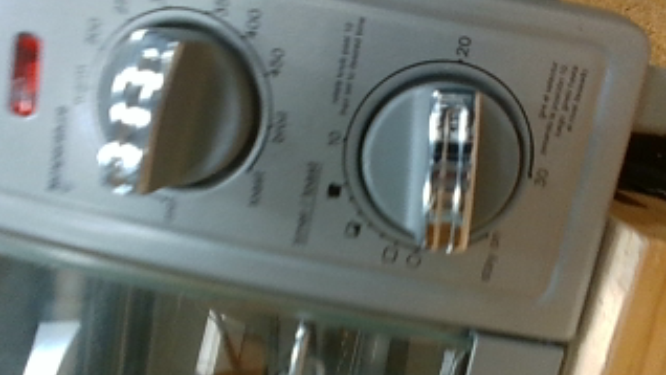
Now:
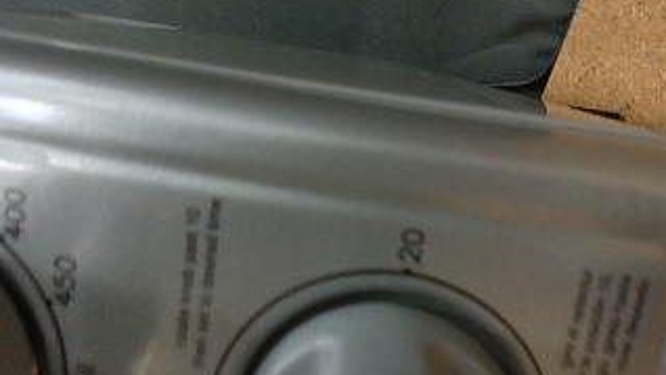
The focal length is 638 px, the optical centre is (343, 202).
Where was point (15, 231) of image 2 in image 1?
[253, 33]
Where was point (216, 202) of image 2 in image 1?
[362, 19]
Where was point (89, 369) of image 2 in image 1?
[283, 115]
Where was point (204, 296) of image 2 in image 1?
[350, 73]
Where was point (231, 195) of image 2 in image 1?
[370, 16]
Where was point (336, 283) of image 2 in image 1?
[421, 67]
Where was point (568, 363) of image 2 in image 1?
[542, 115]
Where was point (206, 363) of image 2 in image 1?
[347, 113]
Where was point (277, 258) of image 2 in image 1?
[391, 52]
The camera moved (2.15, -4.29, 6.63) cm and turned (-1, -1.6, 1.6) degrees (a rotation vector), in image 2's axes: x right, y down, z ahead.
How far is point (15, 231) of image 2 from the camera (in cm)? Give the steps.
Match in image 1: (253, 33)
Lens distortion: small
With the camera's turn undone = (253, 33) rotated by (1, 1.6, -1.6) degrees = (266, 24)
Parallax in x = 266 − 15 = 251 px
Pixels from centre = 266 − 343 = -77 px
Depth = (focal length × move right − pixels from centre × move ahead) / parallax = (638 × 2.15 − (-77) × 6.63) / 251 = (1371.7 − (-510.51)) / 251 = 1882.21 / 251 = 7.5 cm
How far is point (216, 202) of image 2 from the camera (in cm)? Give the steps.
Match in image 1: (362, 19)
Lens distortion: small
With the camera's turn undone = (362, 19) rotated by (1, 1.6, -1.6) degrees = (375, 6)
Parallax in y = 6 − 202 = -196 px
Pixels from centre = 6 − 202 = -196 px
Depth = (focal length × move down − pixels from centre × move ahead) / parallax = (638 × (-4.29) − (-196) × 6.63) / (-196) = (-2737.02 − (-1299.48)) / (-196) = -1437.54 / (-196) = 7.3 cm
